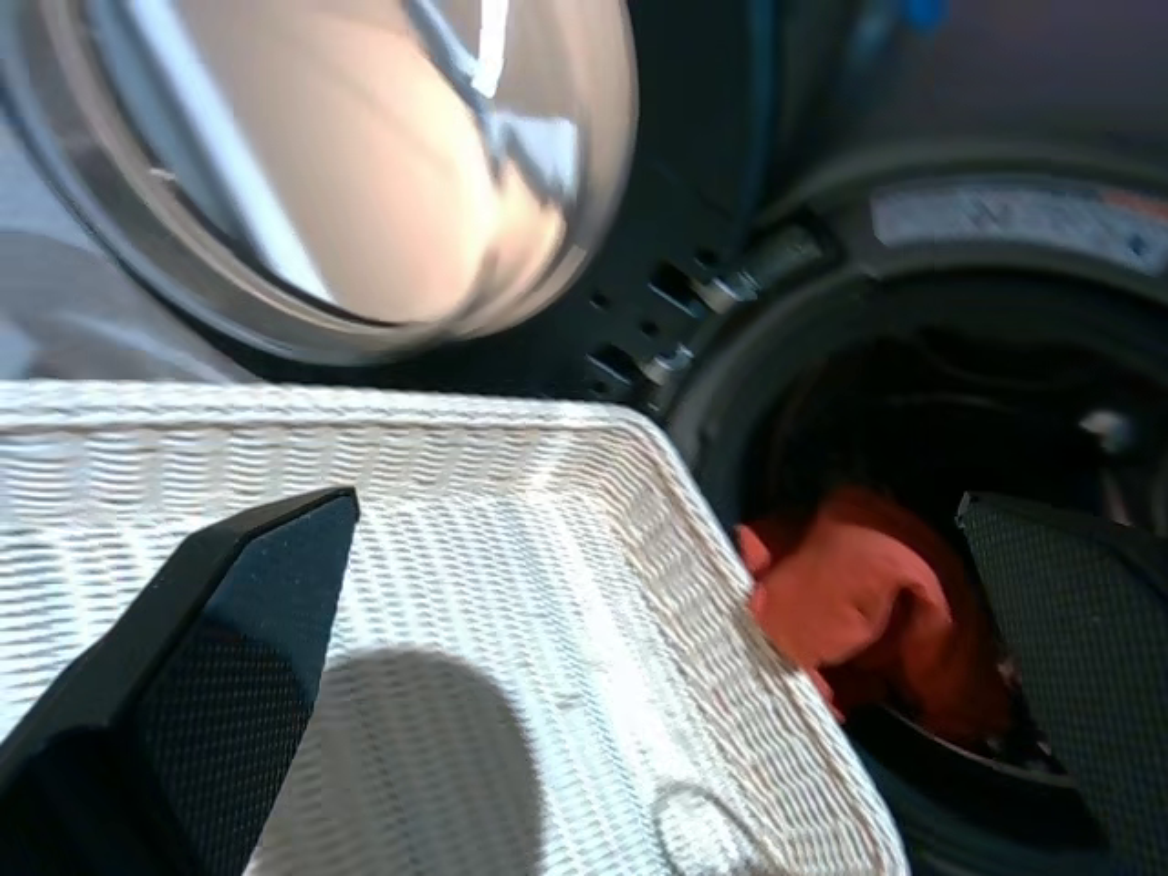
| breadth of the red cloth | 10.5 cm |
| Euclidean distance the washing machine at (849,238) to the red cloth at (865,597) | 19.0 cm |
